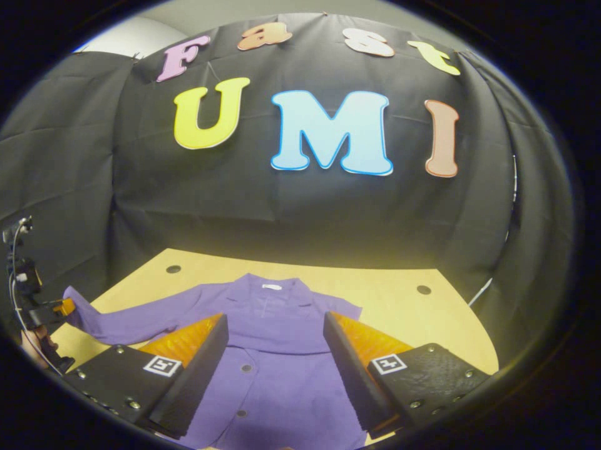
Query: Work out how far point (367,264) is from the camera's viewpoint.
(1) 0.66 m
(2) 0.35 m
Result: 1
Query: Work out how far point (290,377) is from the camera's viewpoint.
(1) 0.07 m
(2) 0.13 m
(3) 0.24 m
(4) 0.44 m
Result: 3
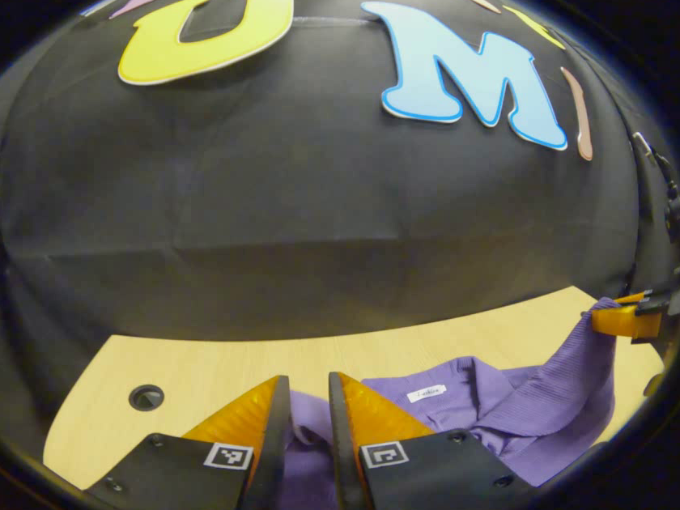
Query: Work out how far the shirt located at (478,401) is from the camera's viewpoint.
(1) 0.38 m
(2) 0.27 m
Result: 2
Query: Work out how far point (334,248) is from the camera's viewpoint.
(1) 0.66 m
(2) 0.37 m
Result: 2
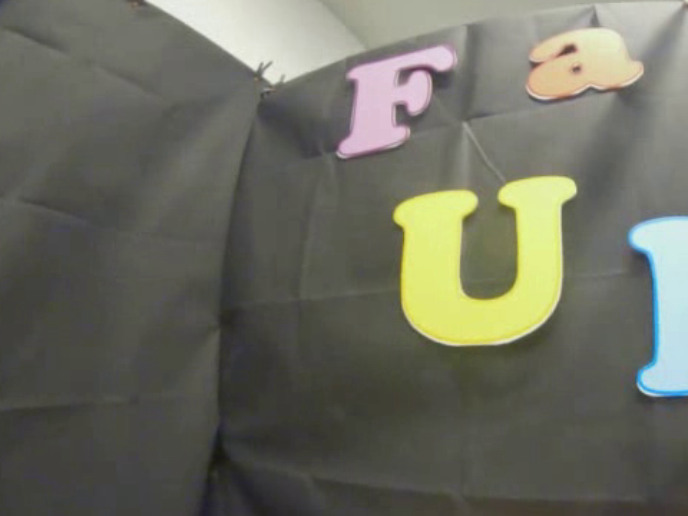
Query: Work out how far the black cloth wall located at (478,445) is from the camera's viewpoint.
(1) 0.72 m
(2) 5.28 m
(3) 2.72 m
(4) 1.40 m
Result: 1
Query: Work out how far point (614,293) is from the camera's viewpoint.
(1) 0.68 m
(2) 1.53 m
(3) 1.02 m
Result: 1
